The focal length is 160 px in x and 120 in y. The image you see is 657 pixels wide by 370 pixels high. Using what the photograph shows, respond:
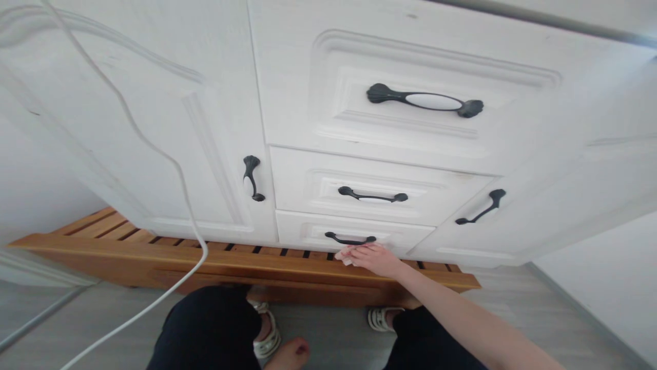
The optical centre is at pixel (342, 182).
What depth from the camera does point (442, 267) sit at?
1.933 feet

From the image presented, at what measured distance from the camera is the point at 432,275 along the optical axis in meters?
0.537

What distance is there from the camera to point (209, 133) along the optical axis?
9.48 inches

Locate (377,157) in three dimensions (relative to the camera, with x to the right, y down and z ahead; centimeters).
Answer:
(5.6, -5.3, 25.3)

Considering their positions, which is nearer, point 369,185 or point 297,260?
point 369,185

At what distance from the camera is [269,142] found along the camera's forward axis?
0.799ft

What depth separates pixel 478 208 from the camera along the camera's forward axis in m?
0.345

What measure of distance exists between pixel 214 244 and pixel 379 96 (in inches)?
28.24

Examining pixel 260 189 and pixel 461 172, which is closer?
pixel 461 172

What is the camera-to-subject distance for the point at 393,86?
0.178 m

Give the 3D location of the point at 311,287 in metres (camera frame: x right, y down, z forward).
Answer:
(-0.109, 0.493, 0.565)

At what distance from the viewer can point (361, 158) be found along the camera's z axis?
0.255 meters

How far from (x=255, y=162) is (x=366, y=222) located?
30.0 cm

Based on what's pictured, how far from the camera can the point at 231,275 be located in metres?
0.510

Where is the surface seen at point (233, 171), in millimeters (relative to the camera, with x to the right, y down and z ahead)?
(-204, -28, 299)

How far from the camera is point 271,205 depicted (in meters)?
0.365

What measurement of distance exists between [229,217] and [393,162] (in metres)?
0.433

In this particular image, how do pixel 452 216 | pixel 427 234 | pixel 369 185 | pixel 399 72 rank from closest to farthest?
pixel 399 72 → pixel 369 185 → pixel 452 216 → pixel 427 234

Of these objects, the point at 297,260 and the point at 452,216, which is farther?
the point at 297,260

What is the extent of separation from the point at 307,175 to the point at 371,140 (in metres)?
0.139

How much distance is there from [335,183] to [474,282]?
2.207ft

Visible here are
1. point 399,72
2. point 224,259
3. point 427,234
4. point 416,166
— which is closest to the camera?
point 399,72

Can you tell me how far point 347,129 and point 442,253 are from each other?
0.582m
